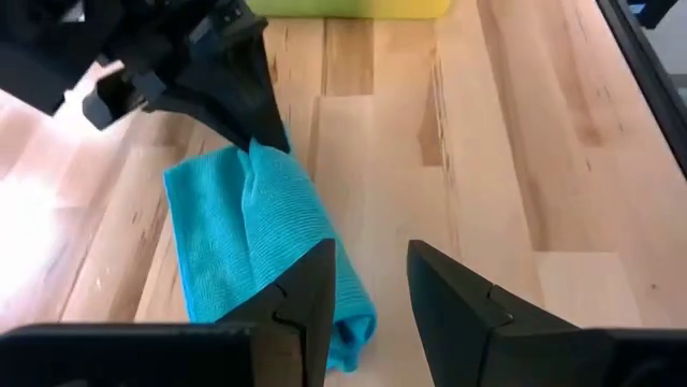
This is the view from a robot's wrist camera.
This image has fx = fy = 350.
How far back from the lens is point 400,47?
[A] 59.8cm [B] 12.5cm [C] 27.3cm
C
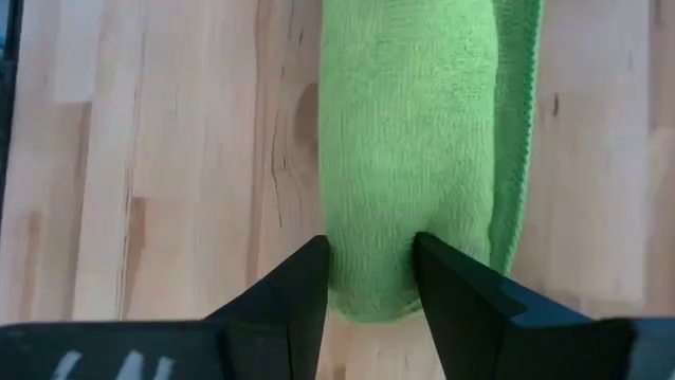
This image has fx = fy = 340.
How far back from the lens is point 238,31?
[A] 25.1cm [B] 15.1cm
B
